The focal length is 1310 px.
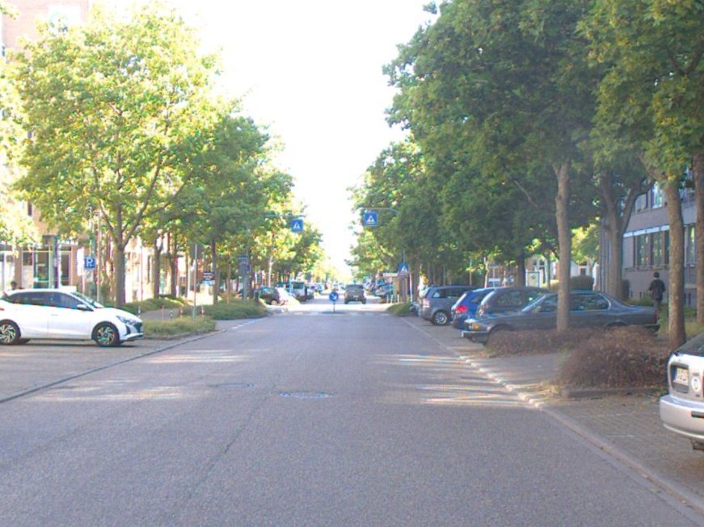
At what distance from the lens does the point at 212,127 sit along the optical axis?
4074 centimetres

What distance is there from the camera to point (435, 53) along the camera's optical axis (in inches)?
767

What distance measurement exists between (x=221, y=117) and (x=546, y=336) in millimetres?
14555

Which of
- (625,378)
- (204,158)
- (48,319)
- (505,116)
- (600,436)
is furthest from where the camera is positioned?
(204,158)

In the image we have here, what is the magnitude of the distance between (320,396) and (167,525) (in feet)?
34.5

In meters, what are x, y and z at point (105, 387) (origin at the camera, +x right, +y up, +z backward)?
(-3.95, -1.90, -21.01)

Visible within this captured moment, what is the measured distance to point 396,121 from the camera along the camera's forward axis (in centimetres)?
3188

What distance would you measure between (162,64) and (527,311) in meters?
14.2

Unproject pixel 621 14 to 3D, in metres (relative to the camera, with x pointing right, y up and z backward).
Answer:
(2.99, 2.64, -14.44)

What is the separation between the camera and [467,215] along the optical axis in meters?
50.2

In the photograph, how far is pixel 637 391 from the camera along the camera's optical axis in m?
18.4

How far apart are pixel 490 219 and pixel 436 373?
29.3m

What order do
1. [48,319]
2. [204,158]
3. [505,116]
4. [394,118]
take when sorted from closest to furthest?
[505,116], [394,118], [48,319], [204,158]

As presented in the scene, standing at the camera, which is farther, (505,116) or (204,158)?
(204,158)

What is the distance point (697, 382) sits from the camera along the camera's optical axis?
10.5 metres

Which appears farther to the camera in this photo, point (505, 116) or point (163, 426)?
point (505, 116)

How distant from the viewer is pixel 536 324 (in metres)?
32.0

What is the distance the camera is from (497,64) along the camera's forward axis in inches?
844

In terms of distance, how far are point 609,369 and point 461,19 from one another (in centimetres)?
532

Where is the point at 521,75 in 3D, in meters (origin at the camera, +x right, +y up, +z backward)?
(2.96, 3.12, -22.70)

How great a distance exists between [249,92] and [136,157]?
14.7ft

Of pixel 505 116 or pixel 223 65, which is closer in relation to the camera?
pixel 505 116

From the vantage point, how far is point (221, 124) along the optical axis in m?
40.5
